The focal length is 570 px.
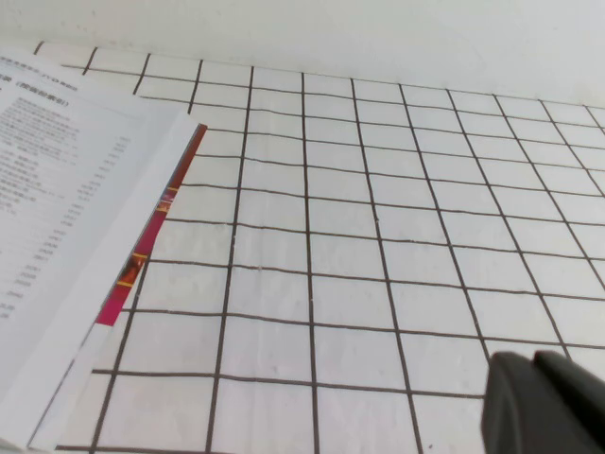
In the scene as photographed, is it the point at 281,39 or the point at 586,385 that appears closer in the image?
the point at 586,385

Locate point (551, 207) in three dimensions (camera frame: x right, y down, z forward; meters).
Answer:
(0.192, -0.024, 0.444)

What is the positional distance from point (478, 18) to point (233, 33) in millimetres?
222

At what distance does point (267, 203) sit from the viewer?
392 millimetres

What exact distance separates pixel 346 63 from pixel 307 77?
3.9 cm

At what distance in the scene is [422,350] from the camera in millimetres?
313

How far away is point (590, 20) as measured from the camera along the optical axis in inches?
20.45

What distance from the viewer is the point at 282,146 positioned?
0.45m

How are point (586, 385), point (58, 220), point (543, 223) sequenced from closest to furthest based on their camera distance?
point (586, 385)
point (58, 220)
point (543, 223)

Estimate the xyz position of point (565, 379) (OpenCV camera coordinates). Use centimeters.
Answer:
(4.6, 2.4, 10.0)

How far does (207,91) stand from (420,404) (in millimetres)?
331

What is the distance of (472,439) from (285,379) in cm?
9.4

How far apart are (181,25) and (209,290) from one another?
0.30 m

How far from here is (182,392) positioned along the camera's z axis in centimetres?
27.1

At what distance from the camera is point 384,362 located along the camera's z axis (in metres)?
0.30

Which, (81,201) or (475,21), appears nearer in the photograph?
(81,201)

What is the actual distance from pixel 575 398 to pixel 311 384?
0.657 ft

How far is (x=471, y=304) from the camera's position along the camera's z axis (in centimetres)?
34.7

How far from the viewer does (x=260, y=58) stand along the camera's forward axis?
1.783ft

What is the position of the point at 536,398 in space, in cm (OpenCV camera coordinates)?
(3.8, 2.6, 9.4)

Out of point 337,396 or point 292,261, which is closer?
point 337,396

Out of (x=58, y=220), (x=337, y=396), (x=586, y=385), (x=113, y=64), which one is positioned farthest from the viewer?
(x=113, y=64)

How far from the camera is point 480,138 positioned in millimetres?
510
